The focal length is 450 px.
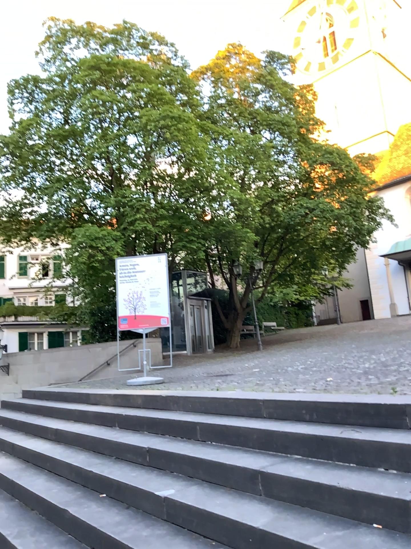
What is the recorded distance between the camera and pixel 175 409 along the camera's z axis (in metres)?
4.29

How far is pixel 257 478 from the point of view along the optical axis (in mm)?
2619

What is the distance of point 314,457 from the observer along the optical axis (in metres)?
2.72

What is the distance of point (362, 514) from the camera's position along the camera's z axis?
2105 mm

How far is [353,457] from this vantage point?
253 cm

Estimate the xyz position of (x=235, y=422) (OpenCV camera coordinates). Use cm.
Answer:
(23, 114, 336)

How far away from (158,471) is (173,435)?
0.60 m

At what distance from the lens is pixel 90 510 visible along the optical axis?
10.2ft

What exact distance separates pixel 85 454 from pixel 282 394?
1960 millimetres

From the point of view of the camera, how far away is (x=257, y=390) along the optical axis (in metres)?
3.96

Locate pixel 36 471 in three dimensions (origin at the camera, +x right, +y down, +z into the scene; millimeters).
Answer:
(-1581, 1907, 4273)

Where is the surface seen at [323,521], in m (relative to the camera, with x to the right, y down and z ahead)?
(0.56, 1.19, 2.14)

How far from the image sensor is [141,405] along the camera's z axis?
15.8 ft

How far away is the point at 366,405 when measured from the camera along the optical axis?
2.80m
